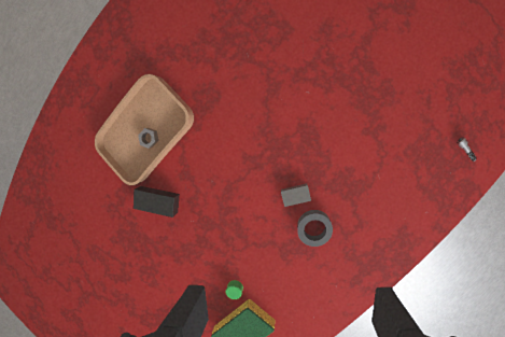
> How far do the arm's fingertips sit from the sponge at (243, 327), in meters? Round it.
Close to 0.34 m.
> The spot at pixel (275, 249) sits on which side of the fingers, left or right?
left
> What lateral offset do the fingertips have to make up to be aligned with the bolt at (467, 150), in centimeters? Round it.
26 cm to the right, more or less.
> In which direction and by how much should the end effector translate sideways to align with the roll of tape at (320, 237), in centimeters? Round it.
Estimate: 4 cm to the right.
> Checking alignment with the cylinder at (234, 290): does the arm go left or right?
The answer is left.
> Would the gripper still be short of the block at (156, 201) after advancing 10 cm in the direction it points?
yep
